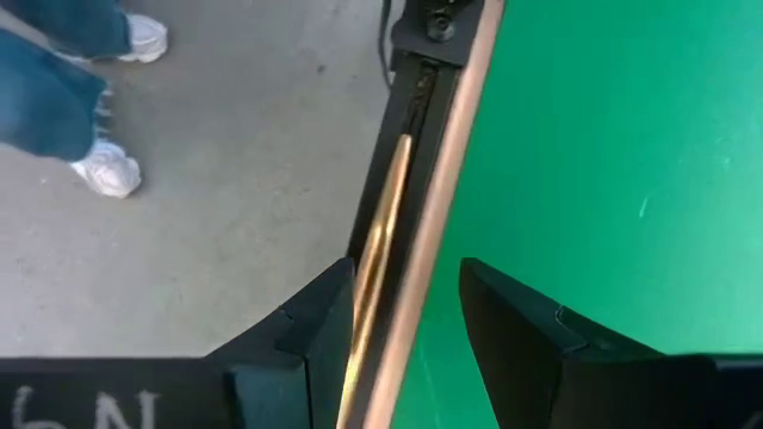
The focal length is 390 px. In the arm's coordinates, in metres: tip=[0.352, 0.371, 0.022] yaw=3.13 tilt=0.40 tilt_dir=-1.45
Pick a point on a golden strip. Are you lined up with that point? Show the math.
Golden strip: pixel (388, 227)
Where the gripper would land: (414, 277)
Error right in the picture: about -0.007 m
Error up in the picture: about 0.015 m
Picture right, in the arm's axes = (cos(yaw), sin(yaw)) = (cos(3.13), sin(3.13)) = (-1.000, 0.012)
Picture up, in the arm's axes = (-sin(yaw), cos(yaw)) = (-0.012, -1.000)
Move = error right * picture right + error up * picture up = -0.007 * (-1.000, 0.012) + 0.015 * (-0.012, -1.000) = (0.007, -0.015) m
Goal = tip + move = (0.352, 0.371) + (0.007, -0.015) = (0.359, 0.356) m
Length of the move = sqrt(0.007^2 + (-0.015)^2) = 0.017 m
Lined up (within 0.02 m)? 0.017 < 0.02, so yes
